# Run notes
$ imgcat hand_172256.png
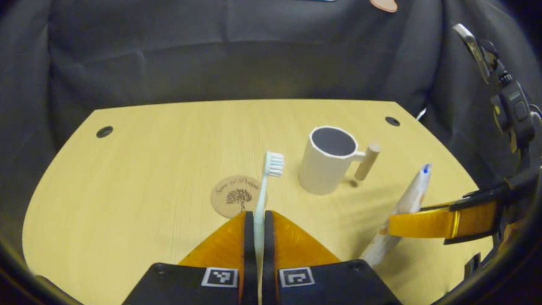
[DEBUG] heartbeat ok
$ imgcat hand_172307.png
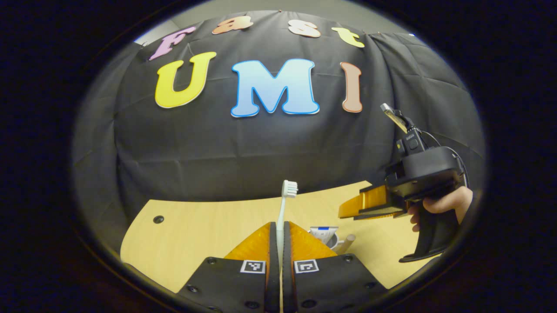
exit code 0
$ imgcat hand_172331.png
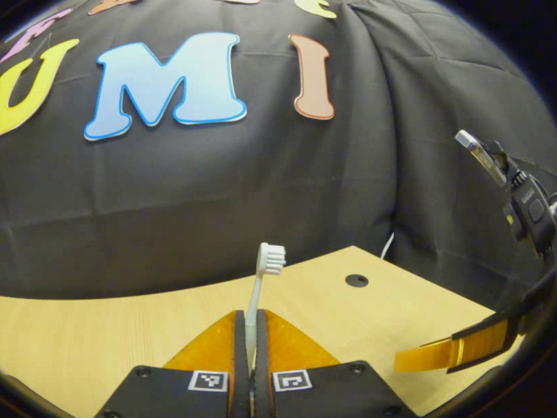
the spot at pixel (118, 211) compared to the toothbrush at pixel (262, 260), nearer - the toothbrush at pixel (262, 260)
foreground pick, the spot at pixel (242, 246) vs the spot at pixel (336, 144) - the spot at pixel (242, 246)
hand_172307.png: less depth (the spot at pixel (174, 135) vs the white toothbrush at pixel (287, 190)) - the white toothbrush at pixel (287, 190)
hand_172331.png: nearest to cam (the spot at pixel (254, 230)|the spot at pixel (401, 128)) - the spot at pixel (254, 230)
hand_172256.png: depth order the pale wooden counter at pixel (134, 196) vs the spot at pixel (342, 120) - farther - the spot at pixel (342, 120)
